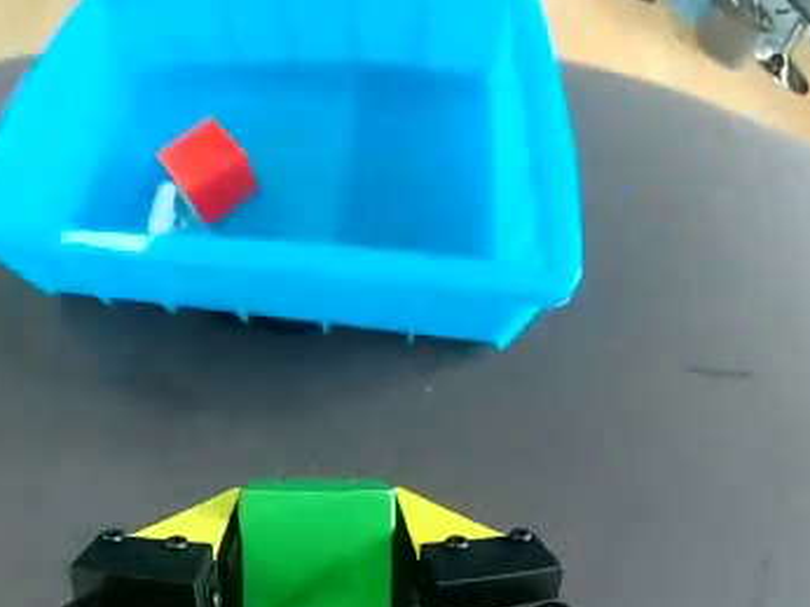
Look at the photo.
To reach the red cube at (207, 165) from the image centre, should the gripper move away from or towards the image's left edge?
Options: towards | away from
towards
From the viewpoint of someone looking out from the camera, is the red cube at (207, 165) on their right or left?
Options: left | right
left
